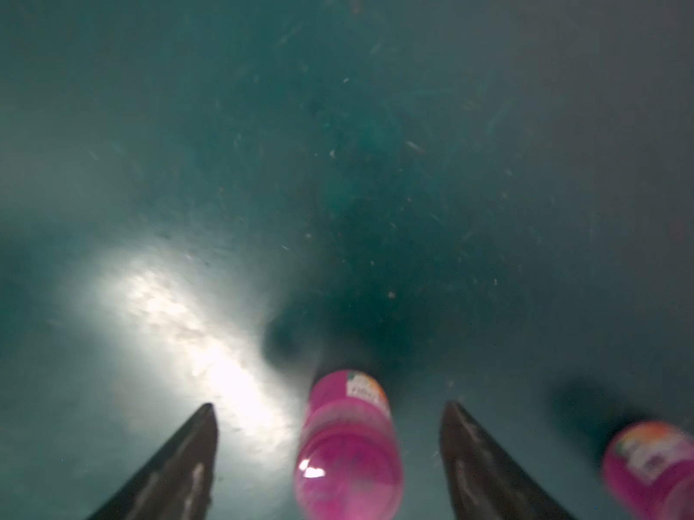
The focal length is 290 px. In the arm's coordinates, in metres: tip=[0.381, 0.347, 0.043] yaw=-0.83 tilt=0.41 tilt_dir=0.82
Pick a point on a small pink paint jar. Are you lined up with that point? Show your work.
Small pink paint jar: at (349, 449)
Where the gripper would land: (325, 420)
Error right in the image ≈ 0.007 m
Error up in the image ≈ 0.000 m
Image right, in the arm's axes = (cos(yaw), sin(yaw)) = (cos(-0.83), sin(-0.83)) = (0.675, -0.738)
Image up, in the arm's axes = (-sin(yaw), cos(yaw)) = (0.738, 0.675)
Move = error right × image right + error up × image up = 0.007 × (0.675, -0.738) + 0.000 × (0.738, 0.675) = (0.005, -0.005) m
Target = tip + move = (0.381, 0.347) + (0.005, -0.005) = (0.386, 0.342) m
Length of the move = √(0.005² + (-0.005)²) = 0.007 m
Lined up (within 0.02 m)? 0.007 < 0.02, so yes
